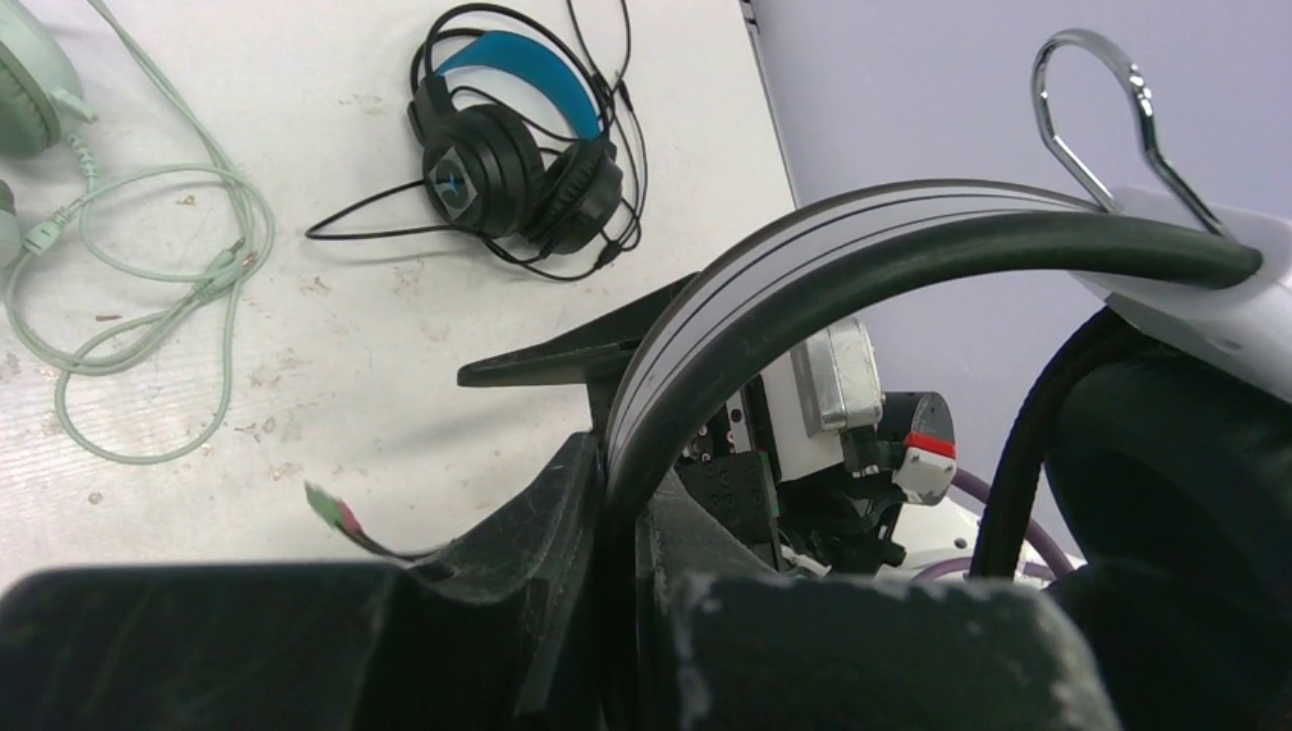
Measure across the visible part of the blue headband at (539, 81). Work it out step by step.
Real span ~ 12.4 cm
Edge pixels: (463, 47), (593, 105)
Apparent span = sqrt((593 - 463)**2 + (105 - 47)**2) = 142 px
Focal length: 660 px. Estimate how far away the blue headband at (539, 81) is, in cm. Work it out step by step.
Distance from the camera = focal length * real span / apparent span = 660 * 12.4 / 142 = 57.6 cm
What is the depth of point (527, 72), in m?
0.608
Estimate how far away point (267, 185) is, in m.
0.473
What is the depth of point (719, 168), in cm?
77.2
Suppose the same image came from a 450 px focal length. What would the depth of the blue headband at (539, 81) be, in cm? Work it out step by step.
Distance from the camera = focal length * real span / apparent span = 450 * 12.4 / 142 = 39.3 cm
